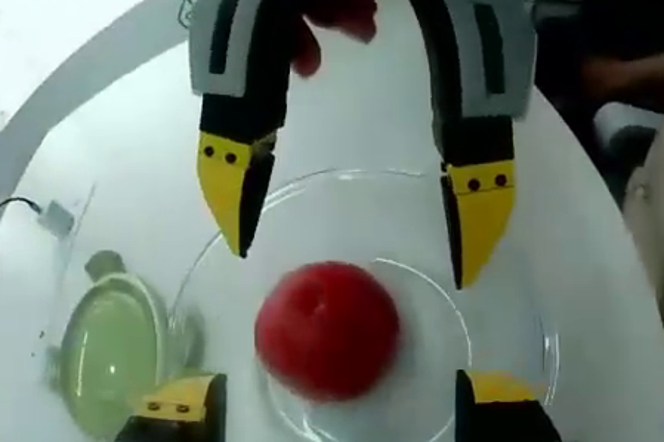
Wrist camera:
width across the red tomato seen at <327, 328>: 6.3 cm.
